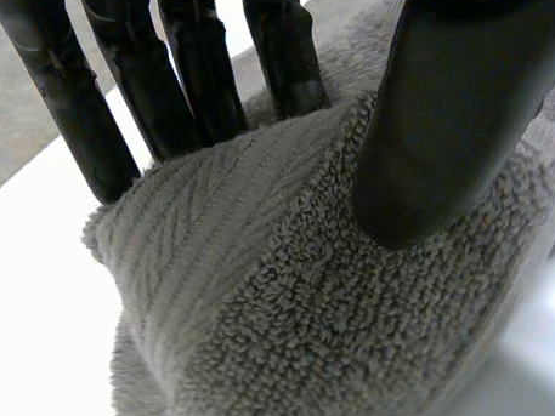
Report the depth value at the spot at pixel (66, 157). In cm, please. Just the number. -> 55.4
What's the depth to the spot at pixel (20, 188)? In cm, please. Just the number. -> 56.5
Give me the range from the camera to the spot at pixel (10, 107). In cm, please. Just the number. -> 59.8
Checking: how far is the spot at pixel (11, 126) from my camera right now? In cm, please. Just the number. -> 60.6
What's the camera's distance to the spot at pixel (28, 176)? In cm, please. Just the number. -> 58.3
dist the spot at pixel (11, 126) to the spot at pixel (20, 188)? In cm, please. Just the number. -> 9.8
